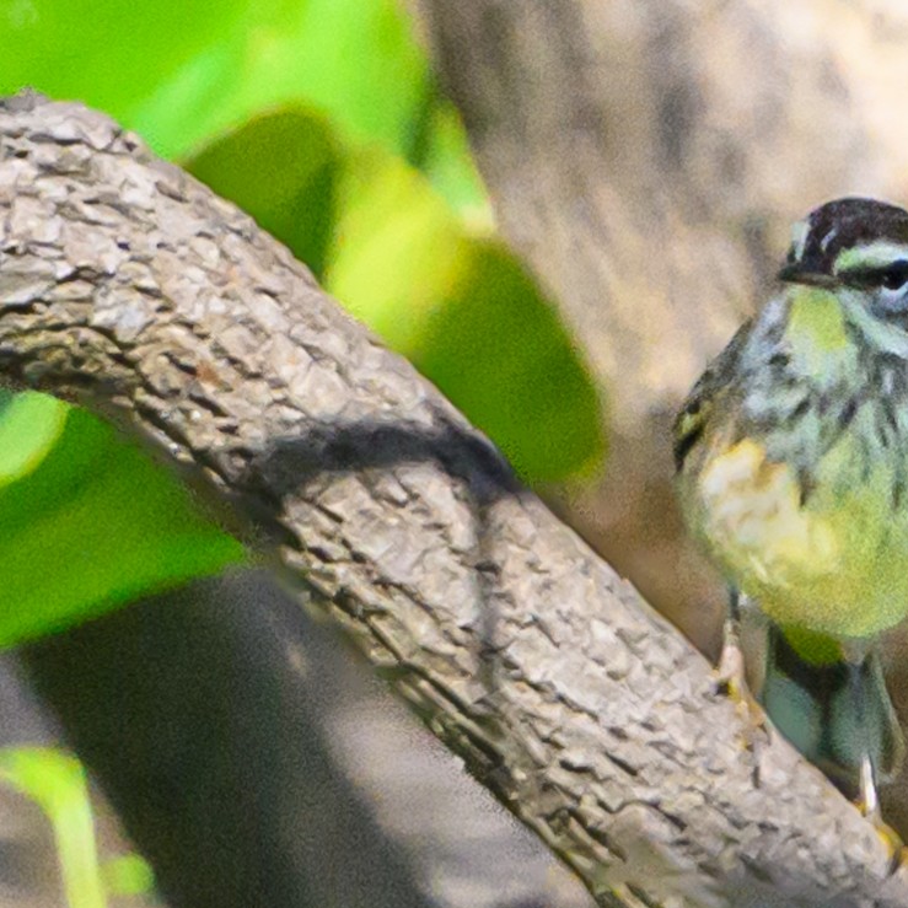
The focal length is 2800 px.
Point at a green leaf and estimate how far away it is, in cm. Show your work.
Position in the image: (463, 320)
Endpoints: (345, 178), (590, 467)
Span in pixels = sqrt((590 - 345)**2 + (467 - 178)**2) = 379 px
Actual span ~ 4.9 cm
Depth = focal length * actual span / span in pixels = 2800 * 4.9 / 379 = 36.2 cm
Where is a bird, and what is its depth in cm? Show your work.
Position in the image: (841, 477)
Endpoints: (810, 759), (876, 202)
Span in pixels = sqrt((876 - 810)**2 + (759 - 202)**2) = 561 px
Actual span ~ 7.1 cm
Depth = focal length * actual span / span in pixels = 2800 * 7.1 / 561 = 35.4 cm
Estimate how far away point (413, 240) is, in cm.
35.7
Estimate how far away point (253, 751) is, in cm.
38.4
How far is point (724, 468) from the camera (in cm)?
35.2
